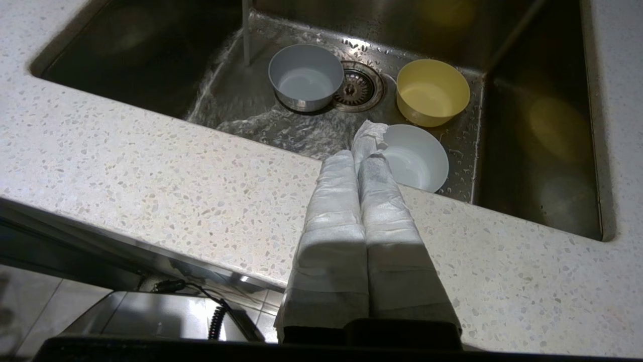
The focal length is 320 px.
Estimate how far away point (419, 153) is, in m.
0.49
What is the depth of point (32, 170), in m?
0.23
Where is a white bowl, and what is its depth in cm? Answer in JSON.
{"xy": [414, 152], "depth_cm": 49.6}
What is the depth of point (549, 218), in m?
0.31
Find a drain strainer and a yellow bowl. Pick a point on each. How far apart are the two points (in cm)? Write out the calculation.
Drain strainer: pixel (358, 96), depth ≈ 55.1 cm
Yellow bowl: pixel (434, 91), depth ≈ 55.0 cm
Gap in the image plane ≈ 13.0 cm
Depth gap = 55.1 - 55.0 = 0.1 cm
Straight-line distance = √(gap in the image plane² + depth gap²) = √(13.0² + 0.1²) = 13.0 cm
